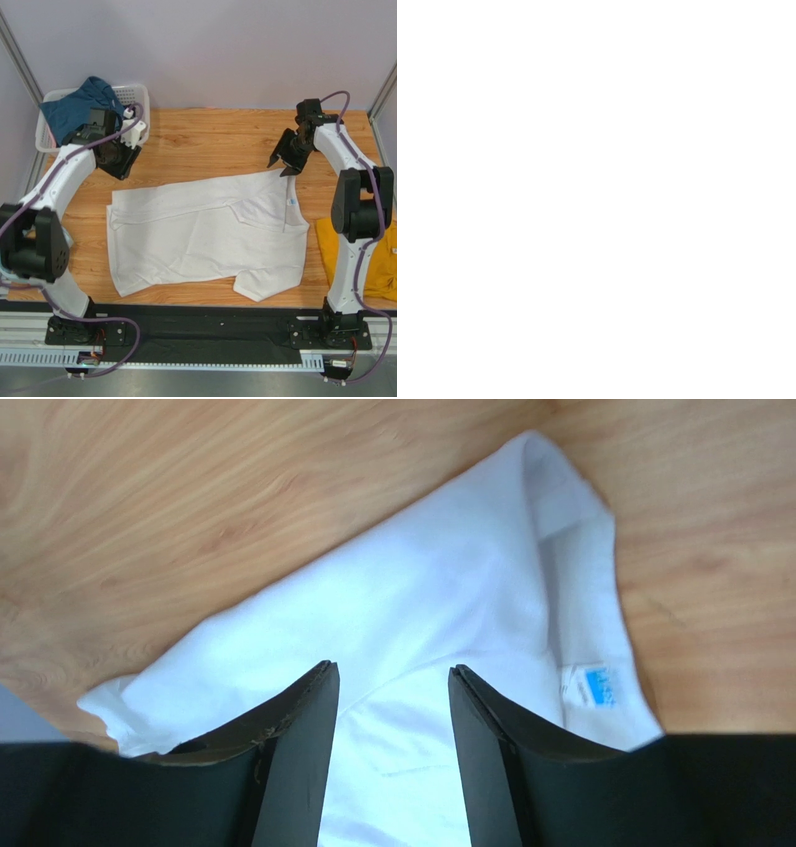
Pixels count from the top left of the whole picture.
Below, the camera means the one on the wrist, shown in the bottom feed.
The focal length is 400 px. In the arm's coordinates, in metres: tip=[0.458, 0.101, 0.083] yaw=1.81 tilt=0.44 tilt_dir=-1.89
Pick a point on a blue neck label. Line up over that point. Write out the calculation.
Blue neck label: pixel (595, 685)
Going straight down, the gripper lands at: (436, 588)
Error right in the picture ≈ 0.082 m
Error up in the picture ≈ -0.041 m
Picture right, in the arm's axes = (cos(yaw), sin(yaw)) = (cos(1.81), sin(1.81)) = (-0.237, 0.972)
Picture up, in the arm's axes = (-sin(yaw), cos(yaw)) = (-0.972, -0.237)
Move = error right × picture right + error up × picture up = 0.082 × (-0.237, 0.972) + (-0.041) × (-0.972, -0.237) = (0.020, 0.089) m
Target = tip + move = (0.458, 0.101) + (0.020, 0.089) = (0.478, 0.190) m
Distance to move = √(0.020² + 0.089²) = 0.091 m
Lined up before the move (within 0.02 m)? 0.091 ≥ 0.02, so no
